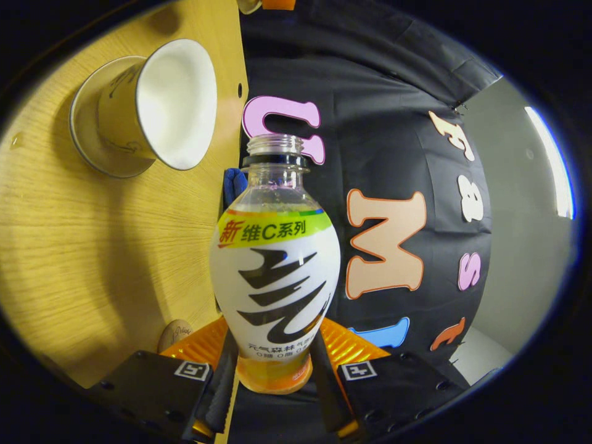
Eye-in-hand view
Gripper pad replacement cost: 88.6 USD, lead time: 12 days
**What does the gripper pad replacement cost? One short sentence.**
The gripper pad replacement costs 88.6 USD.

**From where this photo was taken, how far away is point x=322, y=81, in cm? No need to be exact. Reply in plain English.**
Its depth is about 69 cm.

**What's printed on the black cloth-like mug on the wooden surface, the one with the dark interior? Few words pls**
The cup's interior is white, not dark.

**Checking: how far is the bottle at x=277, y=265 from my camera right now, in cm? No need to be exact. Reply in plain English.**
Roughly 7 cm.

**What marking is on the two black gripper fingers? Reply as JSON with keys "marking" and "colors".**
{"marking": "square fiducial-style tag", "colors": ["black", "white"]}

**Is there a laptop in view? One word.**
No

